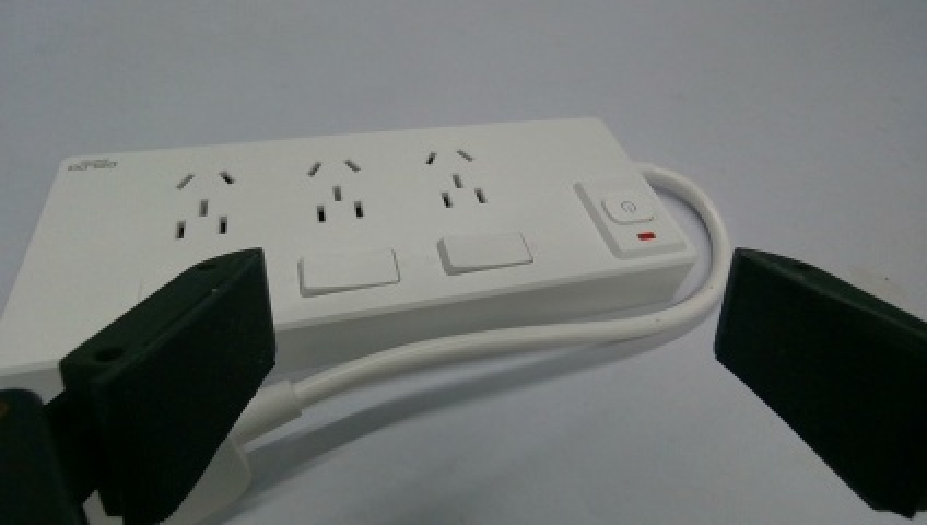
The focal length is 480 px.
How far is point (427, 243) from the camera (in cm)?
15.8
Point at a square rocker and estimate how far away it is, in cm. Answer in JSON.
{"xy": [626, 217], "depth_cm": 17.2}
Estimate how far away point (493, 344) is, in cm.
14.6
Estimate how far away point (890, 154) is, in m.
0.267
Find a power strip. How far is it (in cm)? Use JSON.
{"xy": [361, 235], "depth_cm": 15.8}
